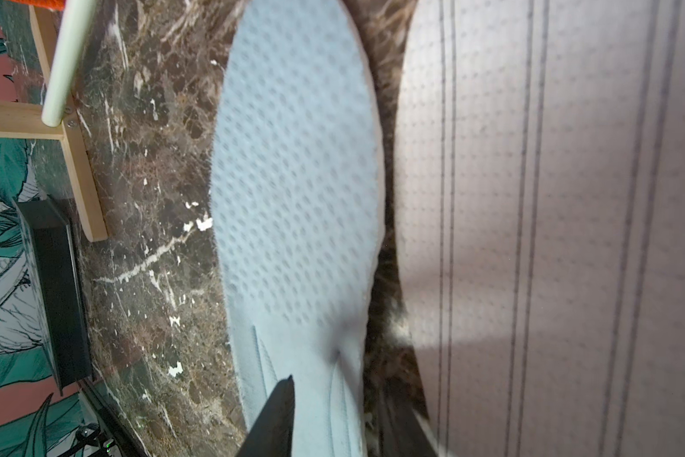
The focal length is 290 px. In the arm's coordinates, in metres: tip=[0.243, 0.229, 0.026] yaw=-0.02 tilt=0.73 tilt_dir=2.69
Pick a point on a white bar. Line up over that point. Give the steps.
White bar: at (61, 73)
Going straight down, the gripper lands at: (347, 379)
Error right in the picture ≈ -0.250 m
Error up in the picture ≈ 0.131 m
Picture right, in the arm's axes = (cos(yaw), sin(yaw)) = (cos(-0.02), sin(-0.02)) = (1.000, -0.020)
Picture up, in the arm's axes = (-sin(yaw), cos(yaw)) = (0.020, 1.000)
Move = error right × picture right + error up × picture up = -0.250 × (1.000, -0.020) + 0.131 × (0.020, 1.000) = (-0.247, 0.136) m
Goal = tip + move = (0.243, 0.229) + (-0.247, 0.136) = (-0.004, 0.365) m
Distance to move = √((-0.247)² + 0.136²) = 0.282 m
Lined up already (within 0.02 m)? 0.282 ≥ 0.02, so no
